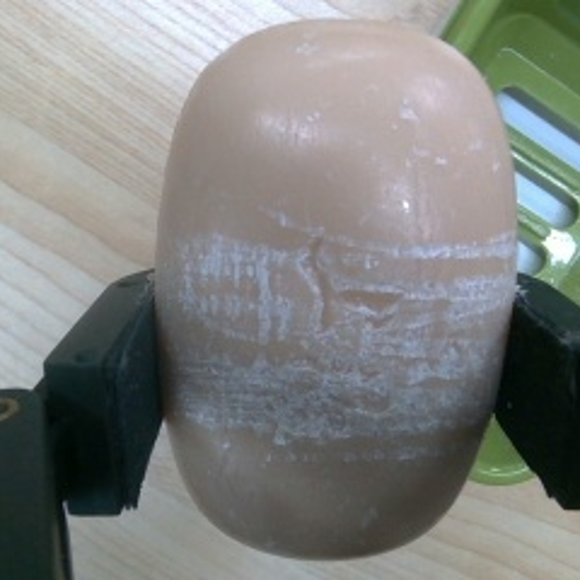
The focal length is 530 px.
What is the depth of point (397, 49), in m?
0.07
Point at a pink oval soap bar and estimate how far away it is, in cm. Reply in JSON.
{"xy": [334, 245], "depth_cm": 7.1}
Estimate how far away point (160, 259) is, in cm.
8.3
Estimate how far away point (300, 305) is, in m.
0.07
